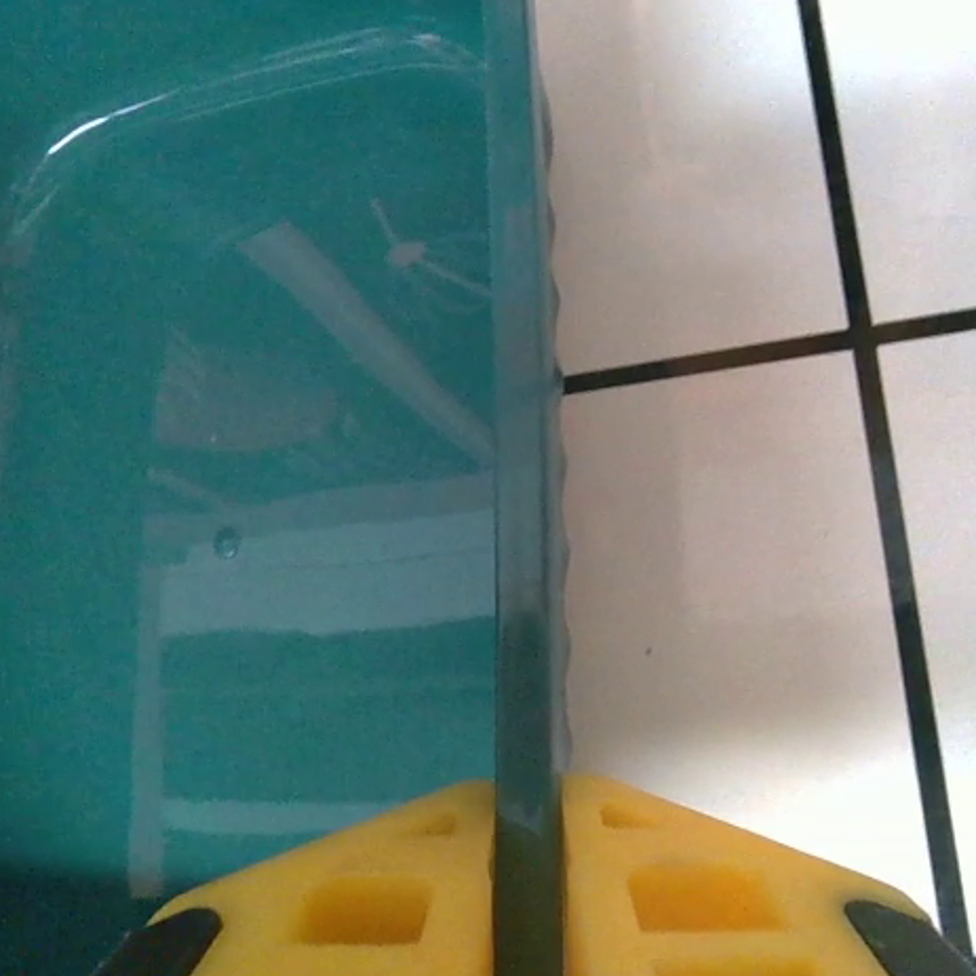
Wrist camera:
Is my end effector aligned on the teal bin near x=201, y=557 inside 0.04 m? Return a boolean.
False
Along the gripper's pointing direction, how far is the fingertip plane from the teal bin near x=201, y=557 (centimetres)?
8.3
